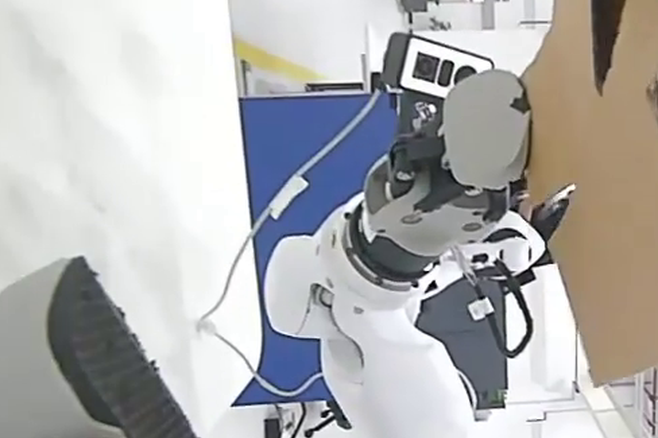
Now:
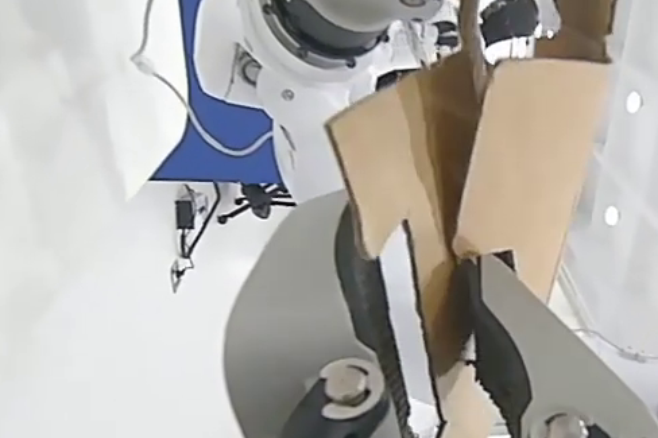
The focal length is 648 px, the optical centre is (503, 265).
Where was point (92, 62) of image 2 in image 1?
[177, 324]
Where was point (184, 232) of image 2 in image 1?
out of view
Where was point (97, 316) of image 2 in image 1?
out of view
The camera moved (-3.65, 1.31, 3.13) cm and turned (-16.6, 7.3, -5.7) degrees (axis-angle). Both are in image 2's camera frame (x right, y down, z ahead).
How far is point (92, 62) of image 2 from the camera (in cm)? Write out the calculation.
Same point in image 1: (177, 324)
Lens distortion: too large to triangulate
Depth ≈ 39.6 cm
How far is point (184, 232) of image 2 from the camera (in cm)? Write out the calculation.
Same point in image 1: out of view, so can't triangulate
Depth ≈ 278.9 cm
